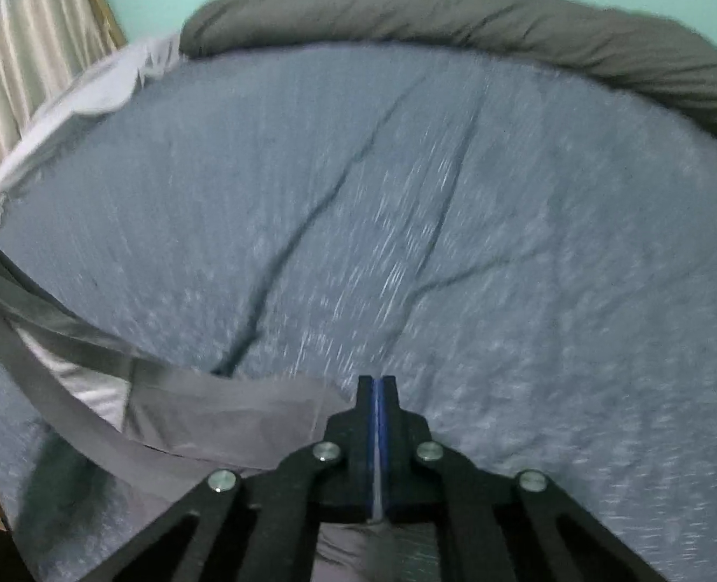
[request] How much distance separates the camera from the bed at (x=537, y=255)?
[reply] It's about 0.241 m away.
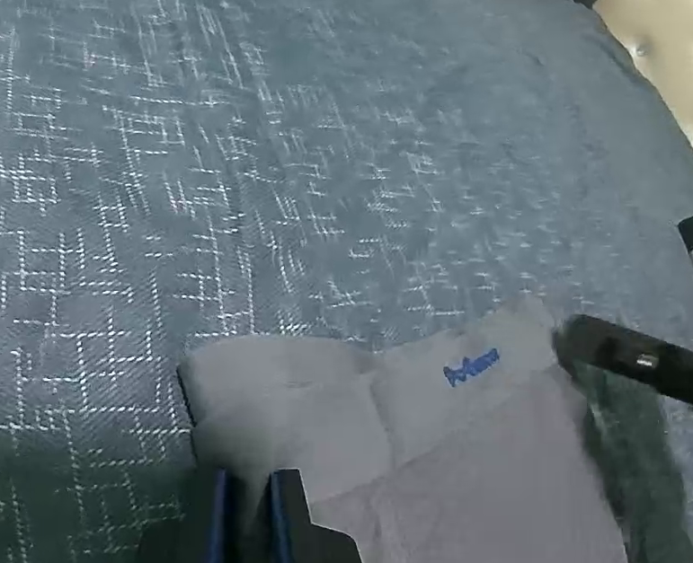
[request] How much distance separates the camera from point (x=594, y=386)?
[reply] It's about 0.223 m away.
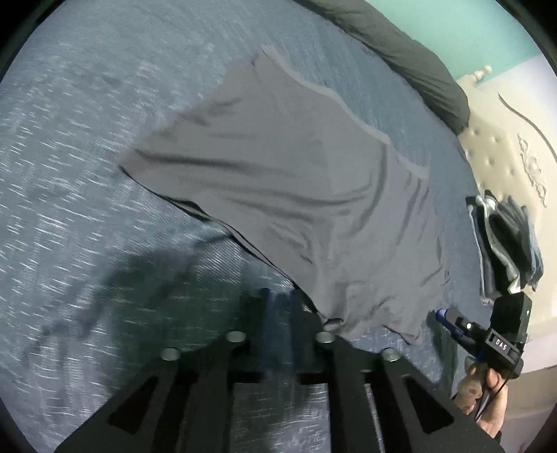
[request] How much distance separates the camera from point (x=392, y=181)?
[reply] It's about 0.221 m away.
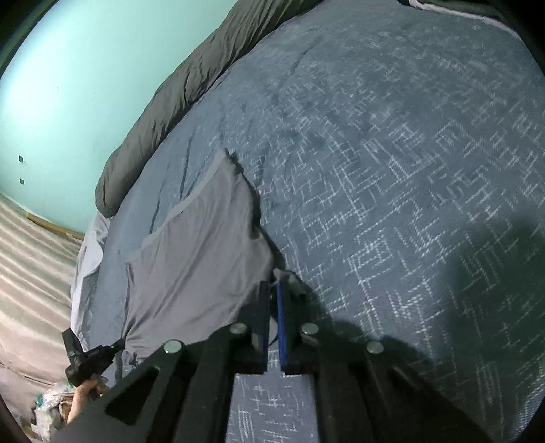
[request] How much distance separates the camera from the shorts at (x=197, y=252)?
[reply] It's about 0.214 m away.
